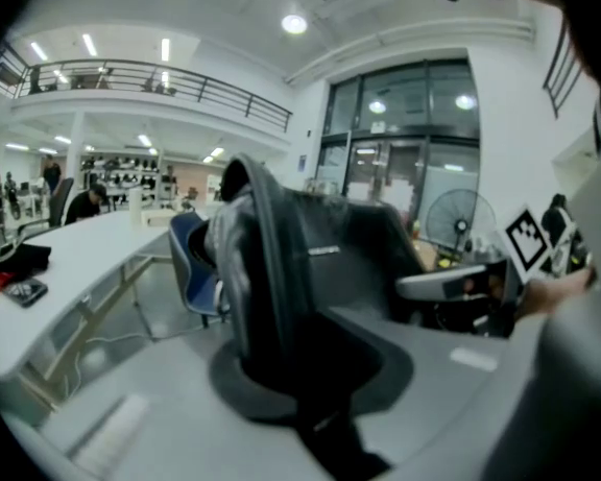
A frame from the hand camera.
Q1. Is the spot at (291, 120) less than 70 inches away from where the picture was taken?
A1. Nope

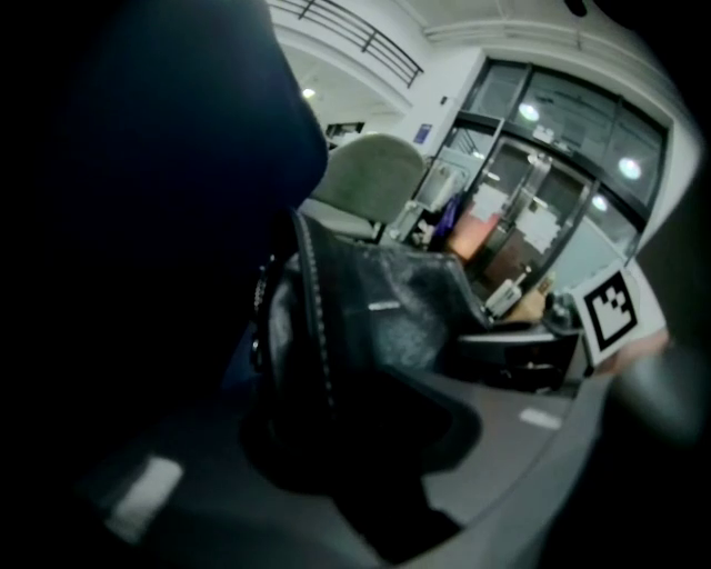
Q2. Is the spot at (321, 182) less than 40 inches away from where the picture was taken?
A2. Yep

